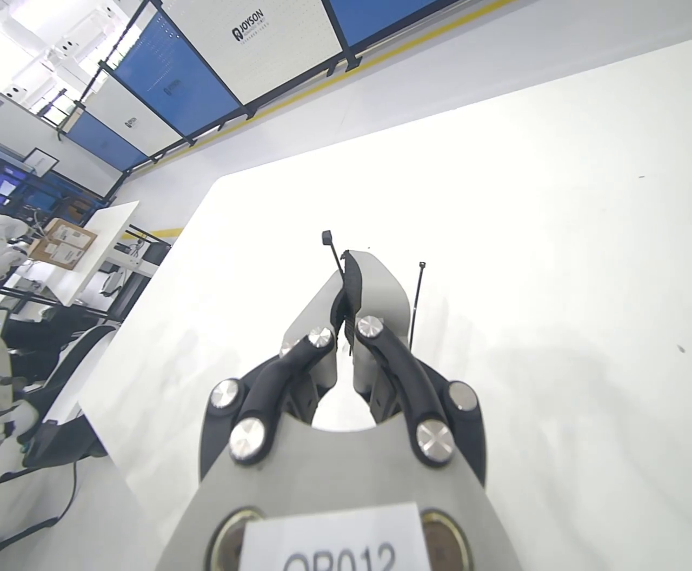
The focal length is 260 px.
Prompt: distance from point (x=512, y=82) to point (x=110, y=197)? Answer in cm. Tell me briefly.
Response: The real-world distance between point (x=512, y=82) and point (x=110, y=197) is approximately 556cm.

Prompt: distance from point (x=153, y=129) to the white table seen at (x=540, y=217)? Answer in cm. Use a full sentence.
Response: The real-world distance between point (x=153, y=129) and the white table seen at (x=540, y=217) is approximately 436cm.

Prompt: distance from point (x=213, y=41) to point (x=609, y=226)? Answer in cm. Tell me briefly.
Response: The real-world distance between point (x=213, y=41) and point (x=609, y=226) is approximately 307cm.

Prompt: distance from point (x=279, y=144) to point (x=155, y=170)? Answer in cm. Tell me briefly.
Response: The real-world distance between point (x=279, y=144) and point (x=155, y=170) is approximately 275cm.

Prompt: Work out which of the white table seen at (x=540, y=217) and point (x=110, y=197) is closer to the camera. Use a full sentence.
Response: Comparing how far the white table seen at (x=540, y=217) and point (x=110, y=197) are from the camera, the nearer is the white table seen at (x=540, y=217).

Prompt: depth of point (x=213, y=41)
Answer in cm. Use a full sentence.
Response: As far as I can tell, point (x=213, y=41) is 208cm from the camera.

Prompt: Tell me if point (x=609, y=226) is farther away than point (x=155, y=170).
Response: no

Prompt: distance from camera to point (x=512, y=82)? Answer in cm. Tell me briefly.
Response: Point (x=512, y=82) appears at a camera distance of 114cm.

